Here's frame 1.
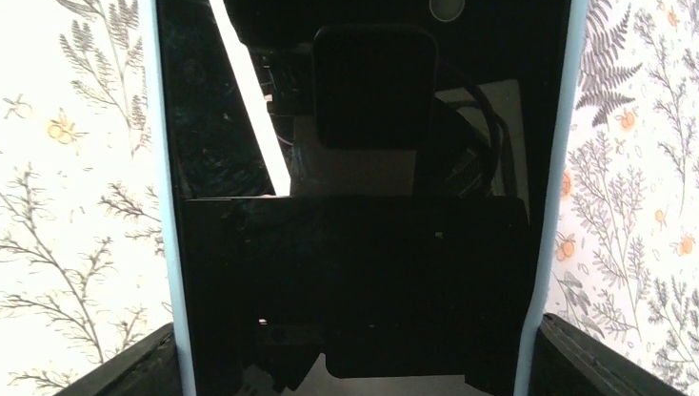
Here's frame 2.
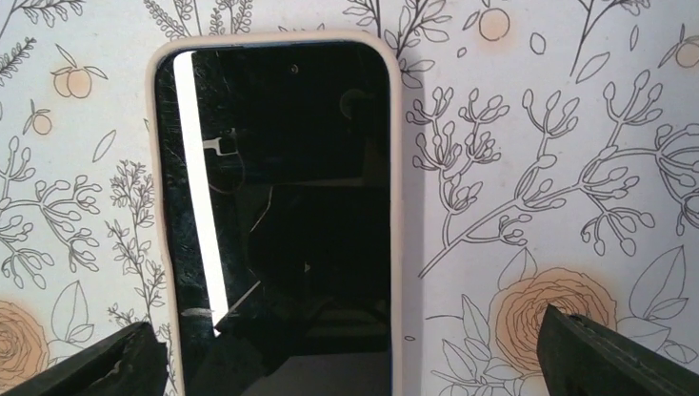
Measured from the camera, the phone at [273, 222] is 5 in away.
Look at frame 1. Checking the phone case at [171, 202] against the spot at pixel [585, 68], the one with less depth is the phone case at [171, 202].
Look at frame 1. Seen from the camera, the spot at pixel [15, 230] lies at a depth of 6 in.
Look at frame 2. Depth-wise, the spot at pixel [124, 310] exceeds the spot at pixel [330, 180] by 1 in.
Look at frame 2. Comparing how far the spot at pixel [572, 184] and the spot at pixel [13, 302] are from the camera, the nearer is the spot at pixel [572, 184].
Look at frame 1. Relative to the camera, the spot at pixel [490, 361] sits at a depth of 3 in.
